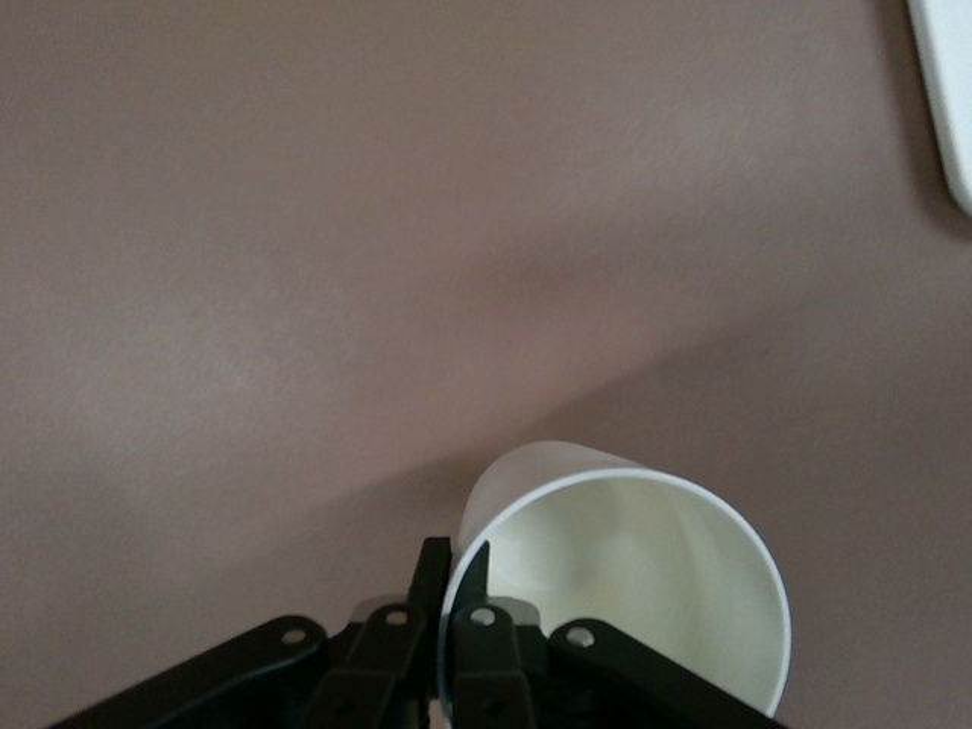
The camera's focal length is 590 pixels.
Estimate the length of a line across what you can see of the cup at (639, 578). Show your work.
True span ≈ 7.4 cm
Opposite edges: (449, 579), (779, 578)
Span in pixels = √((779 − 449)² + (579 − 578)²) = 330 px
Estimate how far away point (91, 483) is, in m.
0.249
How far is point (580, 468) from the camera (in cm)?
13.5
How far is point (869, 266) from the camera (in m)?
0.258
